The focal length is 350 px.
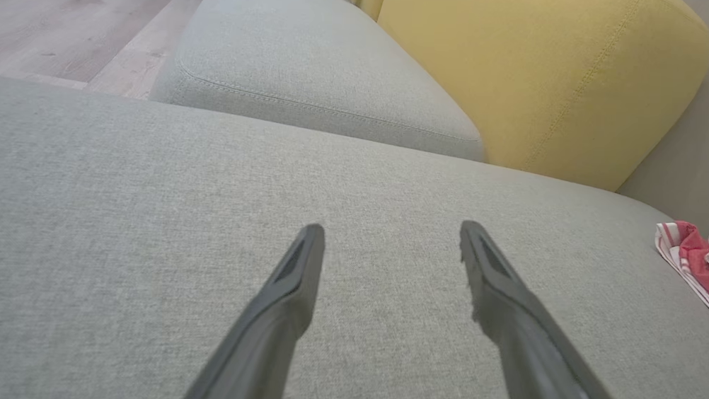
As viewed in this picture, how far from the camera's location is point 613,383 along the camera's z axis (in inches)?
7.42

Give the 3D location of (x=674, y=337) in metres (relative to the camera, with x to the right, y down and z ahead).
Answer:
(0.251, 0.109, 0.239)

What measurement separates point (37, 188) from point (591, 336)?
1.124ft

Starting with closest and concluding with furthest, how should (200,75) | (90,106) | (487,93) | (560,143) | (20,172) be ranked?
1. (20,172)
2. (90,106)
3. (200,75)
4. (560,143)
5. (487,93)

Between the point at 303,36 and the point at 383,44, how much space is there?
326 mm

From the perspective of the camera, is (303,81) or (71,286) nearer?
(71,286)

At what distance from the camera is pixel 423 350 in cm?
17.4

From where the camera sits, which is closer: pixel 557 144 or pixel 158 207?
pixel 158 207

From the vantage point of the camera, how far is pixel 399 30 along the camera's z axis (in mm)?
1207

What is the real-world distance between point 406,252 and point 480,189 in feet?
0.520

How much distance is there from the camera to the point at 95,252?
0.171 metres

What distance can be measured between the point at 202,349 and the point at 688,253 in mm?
461

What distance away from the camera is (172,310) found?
0.158m

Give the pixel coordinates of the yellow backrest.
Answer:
(538, 54)

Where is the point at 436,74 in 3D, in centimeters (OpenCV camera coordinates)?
(22.2, -34.0, 92.5)

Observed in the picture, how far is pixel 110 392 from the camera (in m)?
0.128

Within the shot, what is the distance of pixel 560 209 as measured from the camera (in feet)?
1.201

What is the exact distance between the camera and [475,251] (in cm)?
8.8
